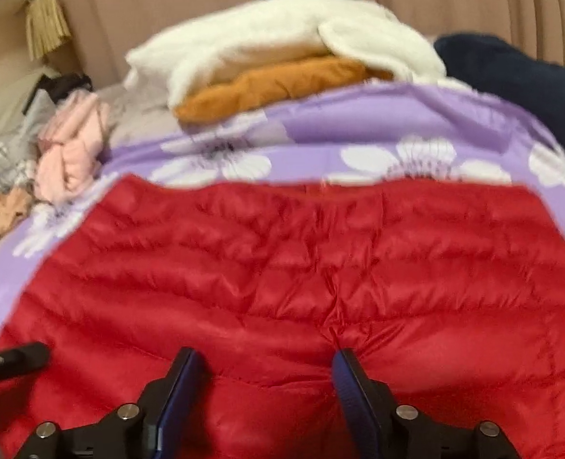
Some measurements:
the jacket @ [315, 276] depth (from camera): 5.0 in
distance from the sheet @ [483, 117] to the orange garment @ [267, 85]: 12.3 in
farther target (the sheet @ [483, 117], the orange garment @ [267, 85]): the orange garment
the spot at [425, 205] depth from viewpoint: 5.9 in
depth of the spot at [239, 365]: 4.2 in
which nearer the spot at [431, 251] or the spot at [67, 271]: the spot at [431, 251]
depth to the spot at [84, 74]: 45.5 in
